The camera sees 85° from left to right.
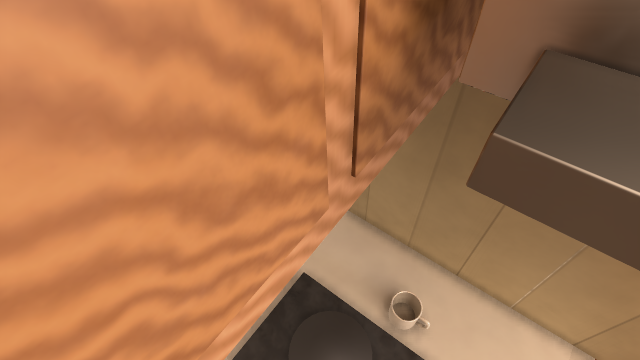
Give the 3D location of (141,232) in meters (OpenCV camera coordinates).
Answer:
(-0.089, 0.026, 0.176)

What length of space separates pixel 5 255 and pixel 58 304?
4.0 centimetres

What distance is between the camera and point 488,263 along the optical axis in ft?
3.35

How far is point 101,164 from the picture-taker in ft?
0.46

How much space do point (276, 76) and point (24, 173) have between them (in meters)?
0.13

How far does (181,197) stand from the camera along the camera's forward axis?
0.19 m

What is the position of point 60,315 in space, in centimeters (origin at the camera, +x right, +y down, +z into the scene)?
(-11.8, 6.1, 15.9)

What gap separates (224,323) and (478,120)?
2.090 feet

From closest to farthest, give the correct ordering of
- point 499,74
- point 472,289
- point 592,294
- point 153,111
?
point 153,111 → point 499,74 → point 592,294 → point 472,289

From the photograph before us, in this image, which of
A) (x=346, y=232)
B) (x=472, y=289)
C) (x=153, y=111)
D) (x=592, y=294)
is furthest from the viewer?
(x=346, y=232)

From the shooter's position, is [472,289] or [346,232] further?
[346,232]

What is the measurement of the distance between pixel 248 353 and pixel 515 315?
0.82 meters

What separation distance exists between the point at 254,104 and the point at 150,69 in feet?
0.22

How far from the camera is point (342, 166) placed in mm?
371

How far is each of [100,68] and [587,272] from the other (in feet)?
3.32

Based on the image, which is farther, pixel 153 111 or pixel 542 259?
pixel 542 259

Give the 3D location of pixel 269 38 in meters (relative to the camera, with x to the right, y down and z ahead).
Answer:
(-0.026, -0.074, 0.184)

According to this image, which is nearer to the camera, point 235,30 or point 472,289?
point 235,30

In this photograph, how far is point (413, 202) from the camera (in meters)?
1.05

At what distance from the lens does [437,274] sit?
1.18m

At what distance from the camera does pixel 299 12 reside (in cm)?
19.4

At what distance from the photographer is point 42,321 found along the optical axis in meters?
0.15

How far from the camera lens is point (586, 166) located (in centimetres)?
17.7
